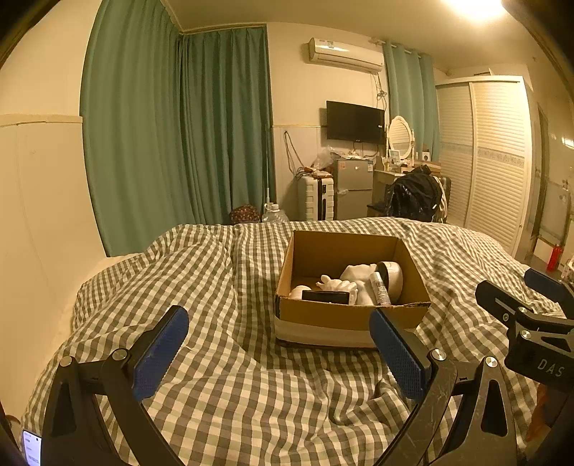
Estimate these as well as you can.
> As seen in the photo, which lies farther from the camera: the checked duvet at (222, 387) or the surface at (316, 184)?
The surface at (316, 184)
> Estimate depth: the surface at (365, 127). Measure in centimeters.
204.5 centimeters
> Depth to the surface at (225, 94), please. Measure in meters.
1.857 meters
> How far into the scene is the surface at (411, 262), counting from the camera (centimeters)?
32.0 centimeters
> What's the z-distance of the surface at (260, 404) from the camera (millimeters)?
182 millimeters
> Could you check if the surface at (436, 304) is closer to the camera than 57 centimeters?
Yes
